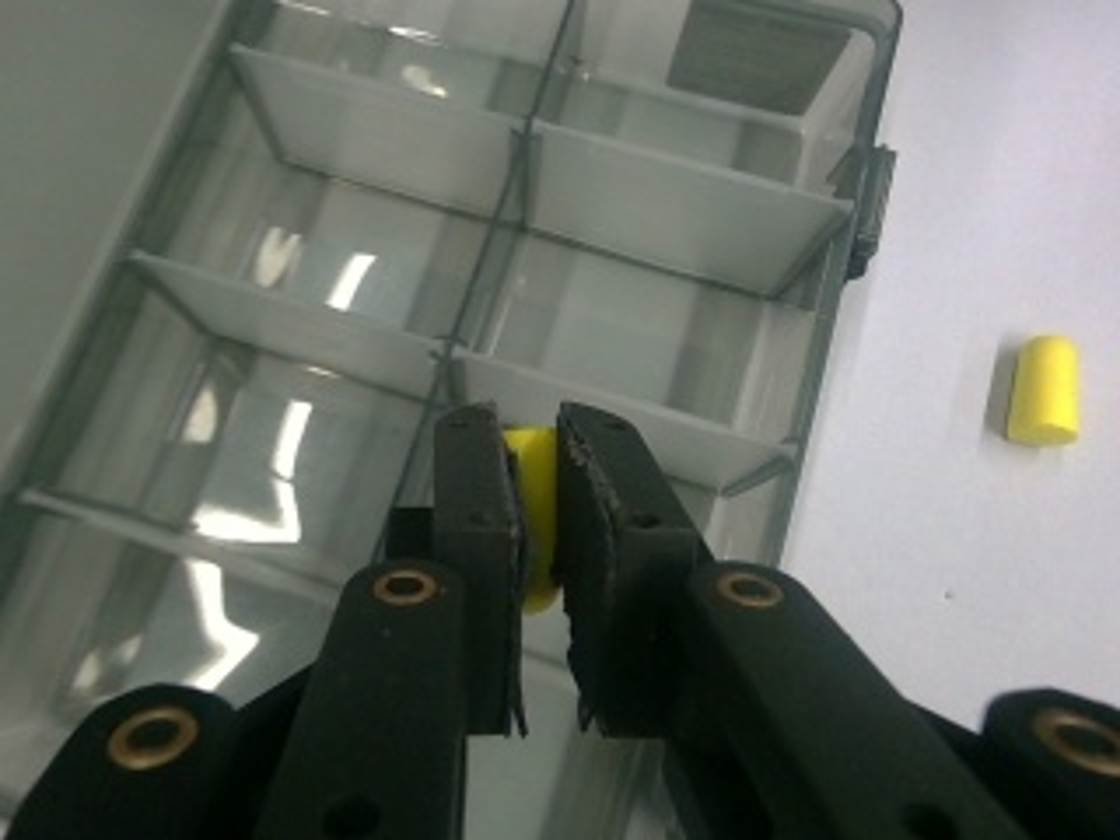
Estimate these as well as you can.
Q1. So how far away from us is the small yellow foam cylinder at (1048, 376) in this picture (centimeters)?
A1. 16.3 centimeters.

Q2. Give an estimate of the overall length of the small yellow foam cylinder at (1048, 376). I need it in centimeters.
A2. 2.4 centimeters.

